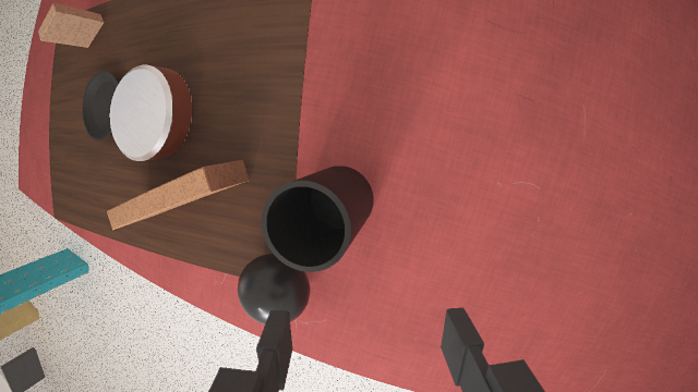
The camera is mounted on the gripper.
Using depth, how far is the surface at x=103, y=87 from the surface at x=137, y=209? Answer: 171 millimetres.
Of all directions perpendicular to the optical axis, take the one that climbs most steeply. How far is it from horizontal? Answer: 16 deg.
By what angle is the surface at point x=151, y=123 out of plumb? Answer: 90 deg.
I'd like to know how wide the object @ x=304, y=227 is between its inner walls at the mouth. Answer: 45 millimetres.
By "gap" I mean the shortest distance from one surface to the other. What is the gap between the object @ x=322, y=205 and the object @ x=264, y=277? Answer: 29 millimetres.
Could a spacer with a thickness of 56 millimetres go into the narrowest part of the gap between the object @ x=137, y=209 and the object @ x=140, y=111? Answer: No.
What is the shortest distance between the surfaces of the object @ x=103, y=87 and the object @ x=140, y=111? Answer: 9 millimetres.
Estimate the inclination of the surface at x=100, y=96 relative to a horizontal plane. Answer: 1 deg.
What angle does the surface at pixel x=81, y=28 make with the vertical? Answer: 0 deg.
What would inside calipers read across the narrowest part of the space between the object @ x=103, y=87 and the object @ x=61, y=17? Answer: 52 millimetres.
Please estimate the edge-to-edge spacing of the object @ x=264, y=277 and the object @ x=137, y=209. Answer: 58 millimetres.
